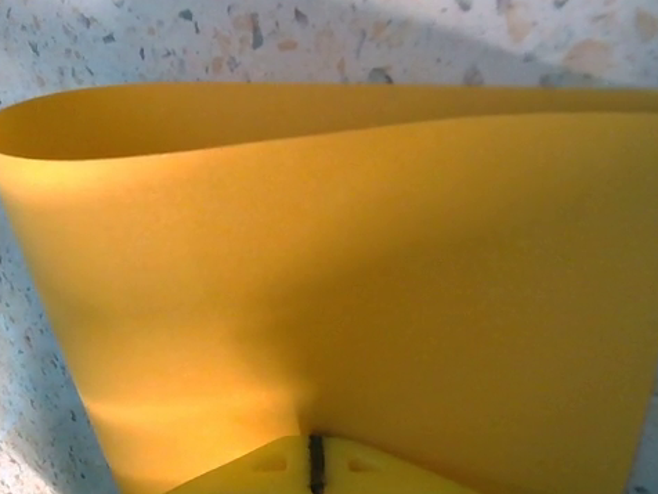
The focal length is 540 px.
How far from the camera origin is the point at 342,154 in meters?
0.071

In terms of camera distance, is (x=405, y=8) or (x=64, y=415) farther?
(x=64, y=415)

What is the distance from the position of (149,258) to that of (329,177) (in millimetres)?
39

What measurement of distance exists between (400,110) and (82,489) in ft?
0.499

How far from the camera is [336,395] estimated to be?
86 mm

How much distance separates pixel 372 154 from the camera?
6.9 centimetres

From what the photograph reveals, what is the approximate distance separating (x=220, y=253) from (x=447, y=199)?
0.037m

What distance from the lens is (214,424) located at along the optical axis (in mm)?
101

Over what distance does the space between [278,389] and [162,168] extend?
4.1 centimetres

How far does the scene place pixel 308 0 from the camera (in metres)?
0.072

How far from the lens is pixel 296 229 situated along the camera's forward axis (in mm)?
78

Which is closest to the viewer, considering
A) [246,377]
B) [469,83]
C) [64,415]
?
[469,83]

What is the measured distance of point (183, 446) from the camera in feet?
0.355

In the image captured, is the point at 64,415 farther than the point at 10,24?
Yes

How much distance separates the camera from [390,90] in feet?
0.220

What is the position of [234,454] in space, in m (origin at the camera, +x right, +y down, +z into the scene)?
(-0.018, 0.040, 0.102)

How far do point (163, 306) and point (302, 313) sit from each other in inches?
1.12

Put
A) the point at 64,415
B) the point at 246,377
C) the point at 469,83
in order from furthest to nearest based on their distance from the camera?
the point at 64,415
the point at 246,377
the point at 469,83

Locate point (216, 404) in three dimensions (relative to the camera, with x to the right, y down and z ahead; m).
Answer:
(-0.021, 0.029, 0.099)

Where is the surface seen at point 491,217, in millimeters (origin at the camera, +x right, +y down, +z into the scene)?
(19, -3, 65)

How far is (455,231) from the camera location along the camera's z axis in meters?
0.068

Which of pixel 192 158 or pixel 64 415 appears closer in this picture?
pixel 192 158
